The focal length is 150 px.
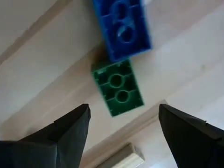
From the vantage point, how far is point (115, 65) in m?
0.118

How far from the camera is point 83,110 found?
9.4cm

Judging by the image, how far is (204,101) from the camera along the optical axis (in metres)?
0.174

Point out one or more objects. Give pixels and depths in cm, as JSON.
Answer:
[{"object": "blue brick", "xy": [121, 28], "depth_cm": 10.4}, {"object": "green brick", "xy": [117, 89], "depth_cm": 12.5}]

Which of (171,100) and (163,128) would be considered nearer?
(163,128)

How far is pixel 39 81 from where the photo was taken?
5.33 inches

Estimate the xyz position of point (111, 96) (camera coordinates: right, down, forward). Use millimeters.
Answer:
(0, 10, 126)

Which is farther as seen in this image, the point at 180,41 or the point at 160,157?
the point at 160,157

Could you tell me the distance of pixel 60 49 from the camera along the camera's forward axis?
0.414 feet

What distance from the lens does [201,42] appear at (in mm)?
141

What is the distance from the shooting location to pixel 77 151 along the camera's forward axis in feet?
0.266

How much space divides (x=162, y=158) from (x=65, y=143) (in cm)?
18.7

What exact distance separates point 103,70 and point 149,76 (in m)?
0.052

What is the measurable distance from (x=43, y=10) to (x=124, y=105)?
3.86 inches

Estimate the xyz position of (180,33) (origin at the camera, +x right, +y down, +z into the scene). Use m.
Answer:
(0.061, -0.045, 0.135)

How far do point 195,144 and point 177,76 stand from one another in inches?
3.78

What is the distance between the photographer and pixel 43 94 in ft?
0.465

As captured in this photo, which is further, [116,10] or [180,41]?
[180,41]
